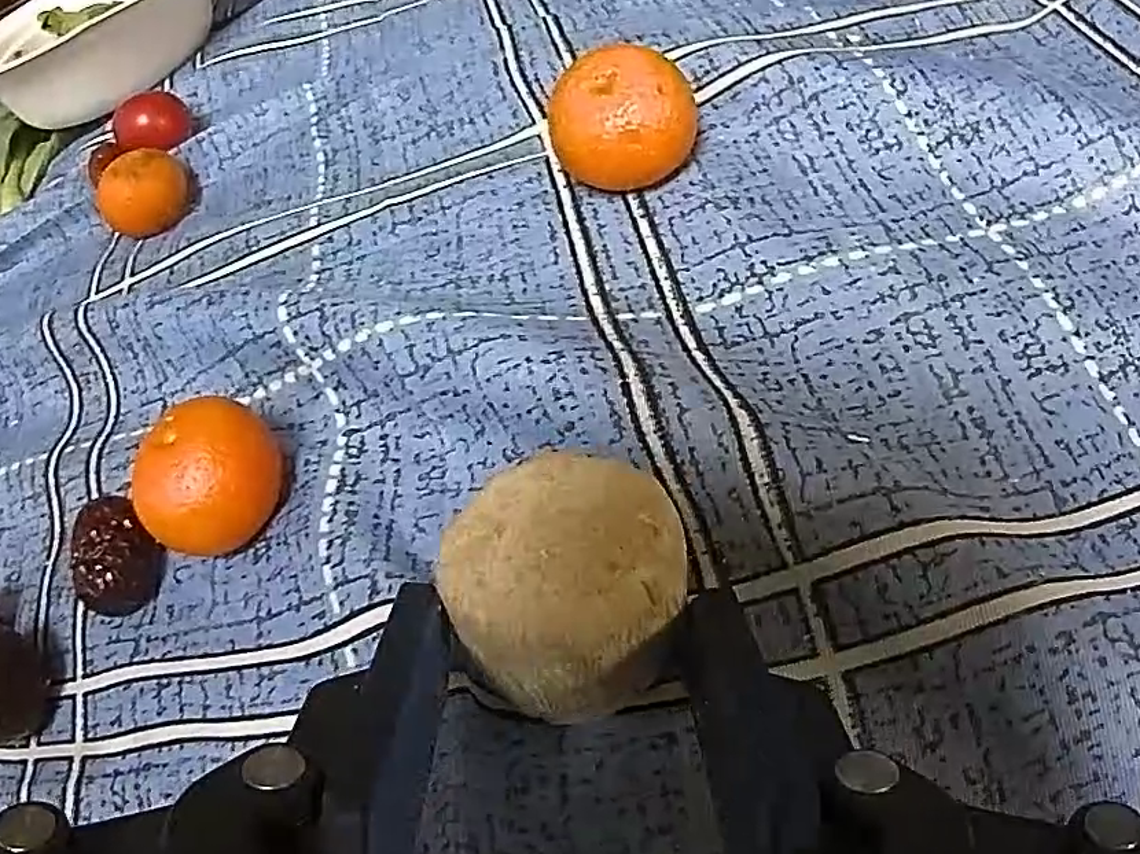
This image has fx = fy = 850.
Input: Teleop here, how wide is the tan ball at (562,578) so I can set the jaws?
Output: 34 mm
Input: distance camera the tan ball at (562,578)
Output: 109 mm
